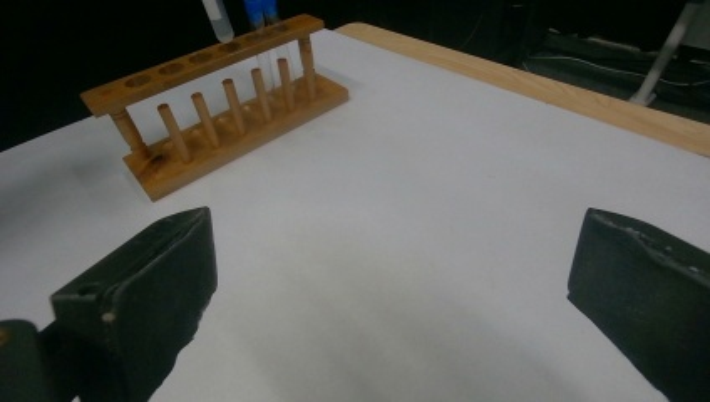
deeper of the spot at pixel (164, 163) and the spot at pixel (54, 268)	the spot at pixel (164, 163)
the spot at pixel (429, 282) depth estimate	0.25 meters
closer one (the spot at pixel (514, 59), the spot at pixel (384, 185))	the spot at pixel (384, 185)
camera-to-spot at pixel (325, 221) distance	0.30 meters
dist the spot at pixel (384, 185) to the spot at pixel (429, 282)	0.10 meters
